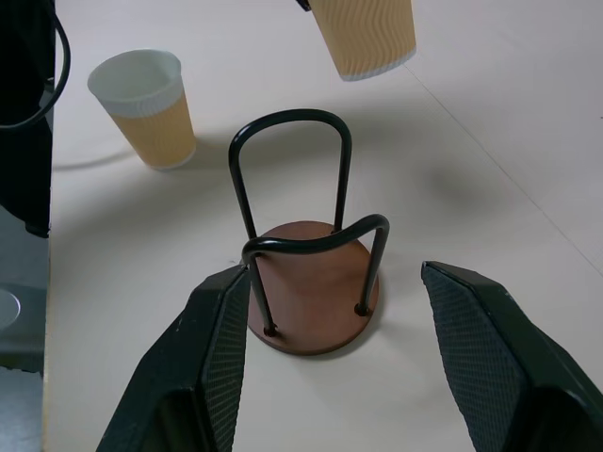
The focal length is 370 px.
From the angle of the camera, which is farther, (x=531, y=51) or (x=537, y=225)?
(x=531, y=51)

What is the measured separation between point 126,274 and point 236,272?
0.753ft

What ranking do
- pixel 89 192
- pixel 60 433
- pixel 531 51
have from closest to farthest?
pixel 60 433 < pixel 89 192 < pixel 531 51

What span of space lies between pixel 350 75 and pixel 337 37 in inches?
1.06

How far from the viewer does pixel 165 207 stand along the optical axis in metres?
0.323

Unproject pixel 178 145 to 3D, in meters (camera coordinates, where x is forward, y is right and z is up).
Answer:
(0.335, -0.106, 0.071)

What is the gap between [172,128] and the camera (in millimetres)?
319

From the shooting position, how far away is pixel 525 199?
1.028 feet

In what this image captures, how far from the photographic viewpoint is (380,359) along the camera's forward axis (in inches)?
9.38

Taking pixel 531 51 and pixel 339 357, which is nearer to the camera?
pixel 339 357

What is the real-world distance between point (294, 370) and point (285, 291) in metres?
0.055

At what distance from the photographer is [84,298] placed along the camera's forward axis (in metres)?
0.276

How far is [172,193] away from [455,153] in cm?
26.5

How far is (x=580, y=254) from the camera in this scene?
278 mm

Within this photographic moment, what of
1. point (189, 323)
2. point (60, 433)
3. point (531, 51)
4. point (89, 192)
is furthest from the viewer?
point (531, 51)

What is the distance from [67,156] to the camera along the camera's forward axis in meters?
0.365

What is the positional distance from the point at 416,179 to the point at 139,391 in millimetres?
309

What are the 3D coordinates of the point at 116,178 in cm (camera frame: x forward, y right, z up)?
(34.6, -16.8, 4.3)

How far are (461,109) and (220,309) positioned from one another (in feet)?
1.272

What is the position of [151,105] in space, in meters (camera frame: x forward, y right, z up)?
(0.290, -0.114, 0.093)

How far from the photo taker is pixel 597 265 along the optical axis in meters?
0.271

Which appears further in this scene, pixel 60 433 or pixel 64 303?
pixel 64 303

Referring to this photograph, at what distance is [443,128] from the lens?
1.208 feet
